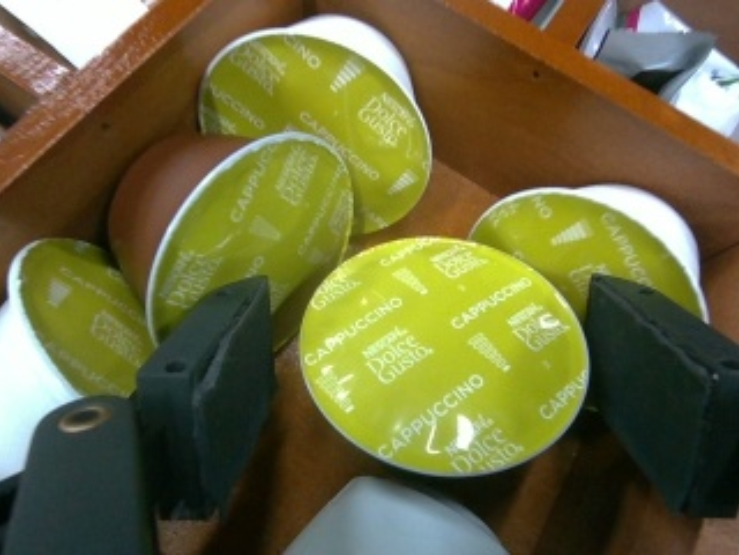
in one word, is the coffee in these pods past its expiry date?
unknown
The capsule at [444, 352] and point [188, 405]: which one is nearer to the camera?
point [188, 405]
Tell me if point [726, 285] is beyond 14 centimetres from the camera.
nope
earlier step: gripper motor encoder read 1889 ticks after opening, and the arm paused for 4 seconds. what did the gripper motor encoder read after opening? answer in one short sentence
the encoder read 1889 ticks after opening.
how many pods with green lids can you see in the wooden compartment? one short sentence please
there are five pods with green lids.
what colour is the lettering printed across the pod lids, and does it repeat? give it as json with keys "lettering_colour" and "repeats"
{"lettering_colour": "white", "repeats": true}
